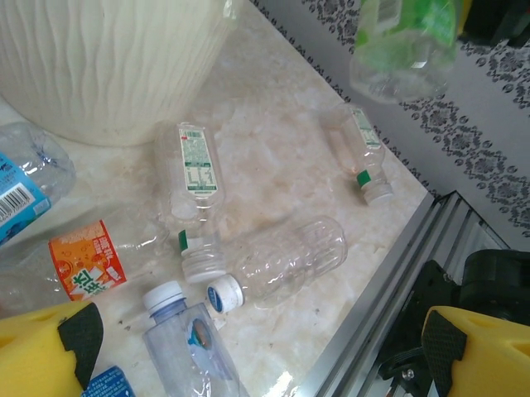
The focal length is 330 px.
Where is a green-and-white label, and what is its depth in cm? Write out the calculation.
Pixel: (201, 182)
Opposite edges: (184, 164), (210, 159)
Apparent span = √((210 − 184)² + (164 − 159)²) = 26 px
Real span ≈ 2.7 cm
Distance from the camera = focal length × real span / apparent span = 330 × 2.7 / 26 = 34.3 cm
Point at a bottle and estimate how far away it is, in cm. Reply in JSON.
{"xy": [284, 260], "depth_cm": 34.0}
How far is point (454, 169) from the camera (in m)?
0.62
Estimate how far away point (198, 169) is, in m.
0.32
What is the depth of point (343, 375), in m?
0.35
